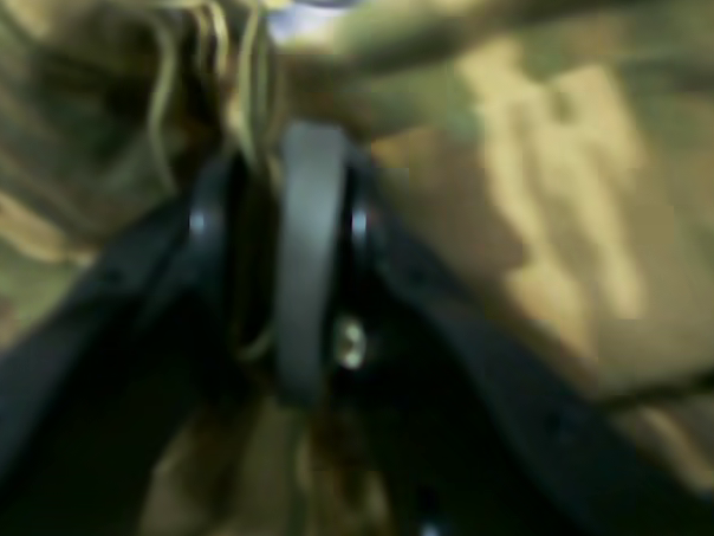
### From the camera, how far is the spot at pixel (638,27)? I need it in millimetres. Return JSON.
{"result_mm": 142}

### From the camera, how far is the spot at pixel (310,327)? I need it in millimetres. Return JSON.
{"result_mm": 99}

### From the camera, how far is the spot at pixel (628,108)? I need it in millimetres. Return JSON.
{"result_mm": 144}

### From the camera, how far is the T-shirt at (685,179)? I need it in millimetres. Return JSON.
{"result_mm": 144}

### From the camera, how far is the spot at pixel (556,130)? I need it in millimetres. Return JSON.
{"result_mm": 145}

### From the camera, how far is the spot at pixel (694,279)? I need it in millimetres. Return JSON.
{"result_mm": 143}

